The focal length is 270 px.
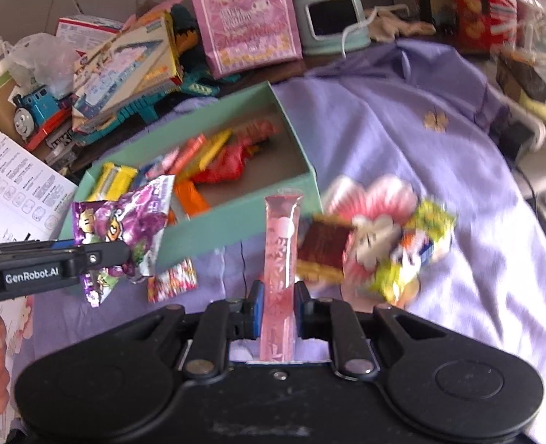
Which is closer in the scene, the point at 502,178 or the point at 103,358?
the point at 103,358

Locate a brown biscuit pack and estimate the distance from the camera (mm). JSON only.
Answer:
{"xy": [323, 247], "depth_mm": 238}

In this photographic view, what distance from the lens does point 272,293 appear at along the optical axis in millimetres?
141

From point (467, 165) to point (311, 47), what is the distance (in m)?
0.457

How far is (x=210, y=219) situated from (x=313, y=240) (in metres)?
0.100

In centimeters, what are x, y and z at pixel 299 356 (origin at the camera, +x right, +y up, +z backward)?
(2.1, -10.9, -19.9)

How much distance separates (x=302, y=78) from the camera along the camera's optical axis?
487mm

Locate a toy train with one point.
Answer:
[31,109]

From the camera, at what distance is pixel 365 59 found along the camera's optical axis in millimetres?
423

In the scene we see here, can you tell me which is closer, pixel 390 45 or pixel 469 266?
pixel 469 266

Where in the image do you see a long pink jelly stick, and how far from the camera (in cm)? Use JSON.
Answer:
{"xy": [281, 258], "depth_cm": 14.9}

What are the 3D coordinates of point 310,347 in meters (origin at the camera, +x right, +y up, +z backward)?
(0.030, -0.102, -0.201)

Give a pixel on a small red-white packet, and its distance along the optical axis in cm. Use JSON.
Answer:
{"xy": [174, 278], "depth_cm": 27.7}

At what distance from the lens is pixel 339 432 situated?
0.037 meters

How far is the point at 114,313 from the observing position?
0.283 meters

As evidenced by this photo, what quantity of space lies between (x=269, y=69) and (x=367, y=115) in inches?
12.56

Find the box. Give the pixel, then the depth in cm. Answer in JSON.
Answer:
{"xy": [232, 222], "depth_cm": 26.8}

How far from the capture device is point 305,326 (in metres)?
0.096

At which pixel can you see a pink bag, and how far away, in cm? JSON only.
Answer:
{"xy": [246, 21], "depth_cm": 44.6}

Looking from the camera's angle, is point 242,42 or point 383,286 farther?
point 242,42

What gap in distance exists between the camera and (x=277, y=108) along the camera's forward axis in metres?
0.418

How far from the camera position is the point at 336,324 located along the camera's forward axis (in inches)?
3.03

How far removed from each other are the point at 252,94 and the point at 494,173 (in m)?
0.376
